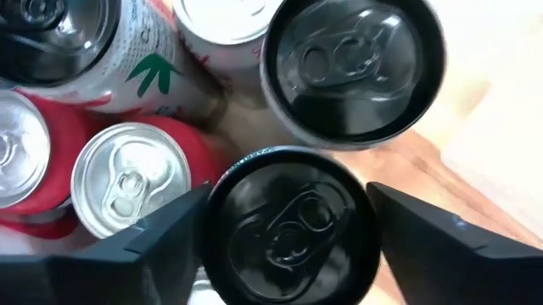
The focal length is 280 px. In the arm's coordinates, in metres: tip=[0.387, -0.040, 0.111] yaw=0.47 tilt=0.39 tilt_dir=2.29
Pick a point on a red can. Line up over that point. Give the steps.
Red can: at (127, 178)
Where the gripper would land: (296, 198)
Offset right in the picture ~ -0.078 m
Offset up in the picture ~ 0.007 m
Picture right, in the arm's axes = (cos(yaw), sin(yaw)) = (cos(0.47), sin(0.47)) = (0.892, 0.453)
Picture up, in the arm's axes = (-sin(yaw), cos(yaw)) = (-0.453, 0.892)
Move = offset right * picture right + offset up * picture up = -0.078 * (0.892, 0.453) + 0.007 * (-0.453, 0.892) = (-0.073, -0.029) m
New position = tip + move = (0.387, -0.040) + (-0.073, -0.029) = (0.314, -0.069) m
Length of the move = sqrt((-0.073)**2 + (-0.029)**2) = 0.079 m
Lined up before the move (within 0.02 m)? 0.079 >= 0.02, so no
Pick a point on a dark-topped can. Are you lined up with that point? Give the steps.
Dark-topped can: at (293, 224)
Where the gripper would land: (296, 198)
Offset right in the picture ~ -0.001 m
Offset up in the picture ~ -0.005 m
Picture right, in the arm's axes = (cos(yaw), sin(yaw)) = (cos(0.47), sin(0.47)) = (0.892, 0.453)
Picture up, in the arm's axes = (-sin(yaw), cos(yaw)) = (-0.453, 0.892)
Move = offset right * picture right + offset up * picture up = -0.001 * (0.892, 0.453) + (-0.005) * (-0.453, 0.892) = (0.001, -0.005) m
New position = tip + move = (0.387, -0.040) + (0.001, -0.005) = (0.388, -0.045) m
Length of the move = sqrt(0.001**2 + (-0.005)**2) = 0.005 m
Lined up (within 0.02 m)? 0.005 < 0.02, so yes
